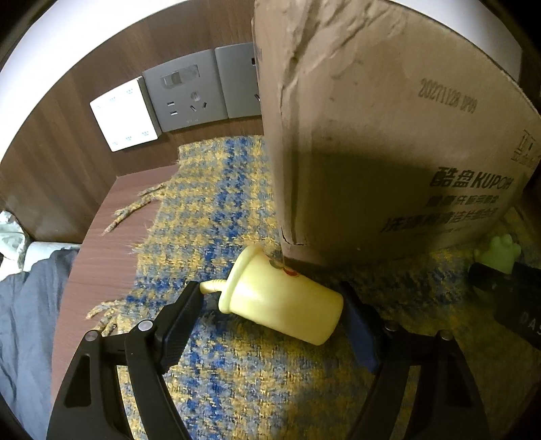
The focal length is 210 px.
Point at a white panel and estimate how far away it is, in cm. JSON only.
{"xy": [124, 118], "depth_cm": 16.9}
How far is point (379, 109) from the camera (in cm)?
4.4
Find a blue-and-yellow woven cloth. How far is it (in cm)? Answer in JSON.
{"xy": [210, 202], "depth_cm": 17.9}
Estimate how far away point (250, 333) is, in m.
0.111
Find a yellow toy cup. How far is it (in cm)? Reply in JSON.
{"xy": [280, 304], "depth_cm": 8.4}
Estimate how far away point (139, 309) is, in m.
0.120
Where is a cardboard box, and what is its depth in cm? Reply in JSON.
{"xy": [388, 152], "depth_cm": 5.6}
